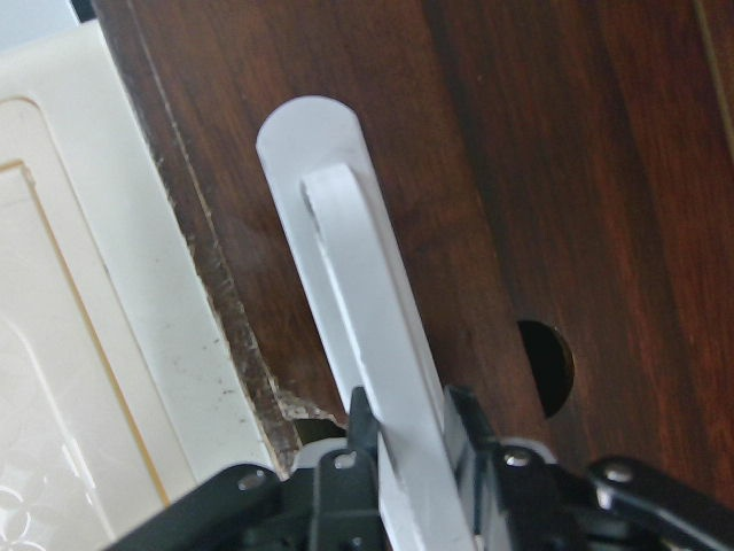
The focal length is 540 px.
i need the depth for the drawer at x=516, y=173
Give it in inches. Just the number. Answer: 7.3
How far is it from the drawer at x=516, y=173 over to the spot at pixel x=69, y=483? Give it in inches. Just the number. Answer: 7.3
Depth to the spot at pixel x=133, y=146, please. Give it in inches. Just the number. Answer: 6.7
Would the spot at pixel x=461, y=398 be farther from the viewpoint than the spot at pixel x=190, y=226? Answer yes or no. Answer: No.
Distance from the spot at pixel x=190, y=226 to the spot at pixel x=515, y=136? Give it in inches. Just the number. Answer: 4.4
In this picture, how far from the camera is the spot at pixel x=531, y=414? Give it in inches. Just the number. Answer: 7.5
Estimate depth: the spot at pixel x=533, y=191. Give it in inches. Just the number. Answer: 7.4
distance from the spot at pixel x=461, y=398 to the spot at pixel x=133, y=146? Give it in inches. Just the number. Answer: 5.0
